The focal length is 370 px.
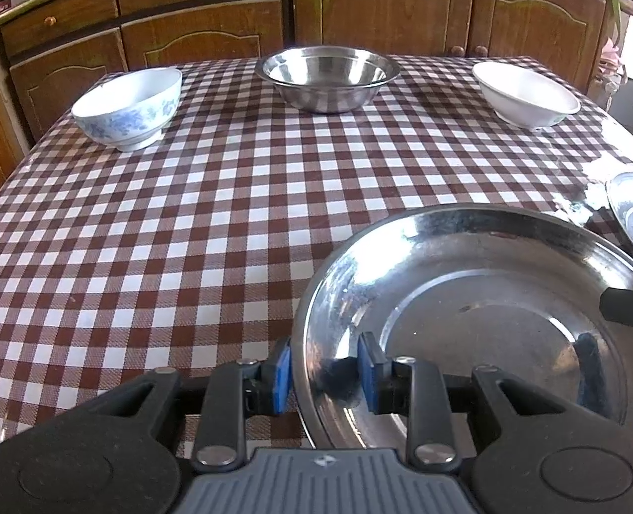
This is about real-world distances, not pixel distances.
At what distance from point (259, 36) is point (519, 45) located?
58.6 centimetres

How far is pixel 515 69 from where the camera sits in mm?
426

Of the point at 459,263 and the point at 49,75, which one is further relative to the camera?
the point at 49,75

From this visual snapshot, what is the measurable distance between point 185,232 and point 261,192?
7.1 centimetres

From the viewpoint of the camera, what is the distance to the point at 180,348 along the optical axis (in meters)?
0.207

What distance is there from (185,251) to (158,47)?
0.665m

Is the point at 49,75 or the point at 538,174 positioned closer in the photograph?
the point at 538,174

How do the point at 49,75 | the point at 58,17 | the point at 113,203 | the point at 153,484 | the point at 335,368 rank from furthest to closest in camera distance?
the point at 49,75
the point at 58,17
the point at 113,203
the point at 335,368
the point at 153,484

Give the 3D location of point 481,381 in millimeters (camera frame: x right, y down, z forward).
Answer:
(43, 32, 85)

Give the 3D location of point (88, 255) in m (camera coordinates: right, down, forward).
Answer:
(-0.184, -0.001, 0.257)

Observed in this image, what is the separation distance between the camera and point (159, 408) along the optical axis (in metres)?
0.073

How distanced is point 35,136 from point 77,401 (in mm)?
987

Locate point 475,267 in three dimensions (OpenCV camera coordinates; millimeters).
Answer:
(93, 6, 201)

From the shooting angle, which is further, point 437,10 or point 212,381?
point 437,10

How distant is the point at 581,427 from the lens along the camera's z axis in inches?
2.17

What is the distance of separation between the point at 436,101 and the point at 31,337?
0.499 meters

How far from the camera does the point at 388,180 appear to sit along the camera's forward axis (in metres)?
0.309

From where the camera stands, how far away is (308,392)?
128 mm

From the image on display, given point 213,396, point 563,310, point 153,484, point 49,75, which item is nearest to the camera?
point 153,484

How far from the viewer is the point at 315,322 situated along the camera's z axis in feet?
0.511

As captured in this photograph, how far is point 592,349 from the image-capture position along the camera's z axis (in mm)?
157

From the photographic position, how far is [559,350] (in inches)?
6.43

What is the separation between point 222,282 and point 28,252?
19.7 centimetres
